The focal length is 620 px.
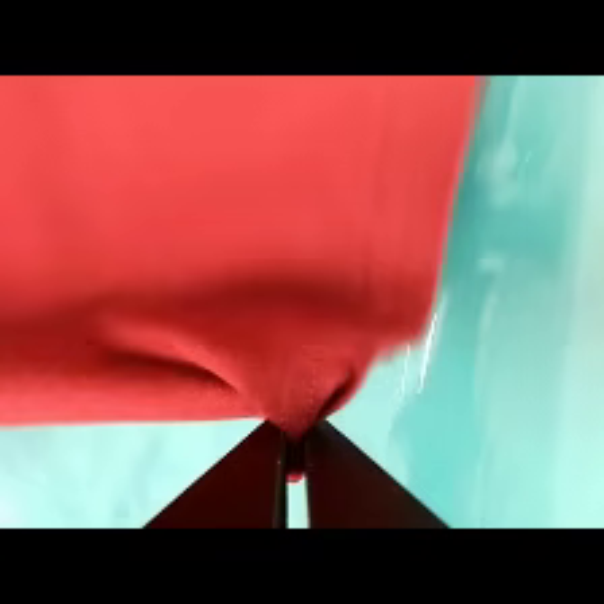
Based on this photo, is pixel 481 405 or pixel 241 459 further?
pixel 481 405

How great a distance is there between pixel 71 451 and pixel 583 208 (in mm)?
246

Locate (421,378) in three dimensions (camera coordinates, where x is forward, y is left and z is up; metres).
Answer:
(0.251, -0.065, -0.018)

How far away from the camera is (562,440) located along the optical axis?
249 millimetres

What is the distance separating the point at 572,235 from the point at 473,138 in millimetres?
50

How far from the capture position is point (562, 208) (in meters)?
0.21

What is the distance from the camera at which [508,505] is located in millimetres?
267

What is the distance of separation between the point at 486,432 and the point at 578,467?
1.52 inches

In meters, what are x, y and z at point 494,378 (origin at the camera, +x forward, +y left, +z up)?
(0.245, -0.092, -0.017)

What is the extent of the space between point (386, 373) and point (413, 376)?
0.035ft

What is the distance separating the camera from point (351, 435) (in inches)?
10.60

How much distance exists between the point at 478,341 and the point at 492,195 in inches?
2.22

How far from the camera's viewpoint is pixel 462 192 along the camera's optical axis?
0.712 feet

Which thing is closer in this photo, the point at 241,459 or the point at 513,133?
the point at 241,459

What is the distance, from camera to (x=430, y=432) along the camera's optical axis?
0.855ft

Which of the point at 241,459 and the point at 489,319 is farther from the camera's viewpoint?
the point at 489,319

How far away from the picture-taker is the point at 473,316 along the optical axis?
0.24 m

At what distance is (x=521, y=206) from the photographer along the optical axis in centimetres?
21.6

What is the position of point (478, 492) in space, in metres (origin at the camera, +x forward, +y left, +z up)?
(0.267, -0.093, -0.068)

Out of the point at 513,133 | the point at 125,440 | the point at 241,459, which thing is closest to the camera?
the point at 241,459

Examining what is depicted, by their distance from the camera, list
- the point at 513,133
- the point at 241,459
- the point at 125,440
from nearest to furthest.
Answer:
the point at 241,459
the point at 513,133
the point at 125,440

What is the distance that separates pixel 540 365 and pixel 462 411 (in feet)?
0.12

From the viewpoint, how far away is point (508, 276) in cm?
22.7
